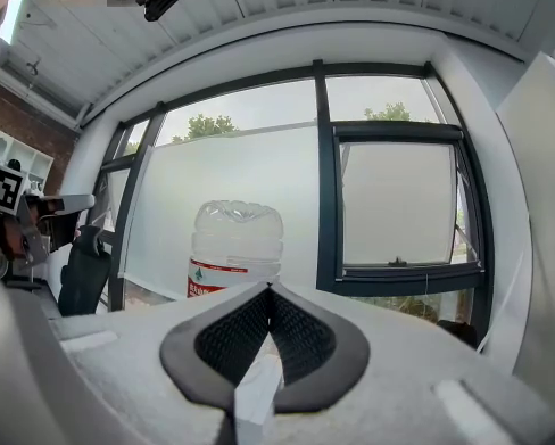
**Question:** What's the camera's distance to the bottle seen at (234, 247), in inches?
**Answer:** I'd say 14.3 inches.

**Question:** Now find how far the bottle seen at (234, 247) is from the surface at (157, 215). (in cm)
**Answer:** roughly 120.2 centimetres

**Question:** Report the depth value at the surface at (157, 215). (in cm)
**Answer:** 119.9 centimetres.

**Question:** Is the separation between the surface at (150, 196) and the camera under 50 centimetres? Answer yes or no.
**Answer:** no

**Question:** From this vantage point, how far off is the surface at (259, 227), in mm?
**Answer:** Roughly 387 millimetres from the viewpoint.

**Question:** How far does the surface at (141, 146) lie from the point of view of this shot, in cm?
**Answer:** Approximately 130.1 centimetres.

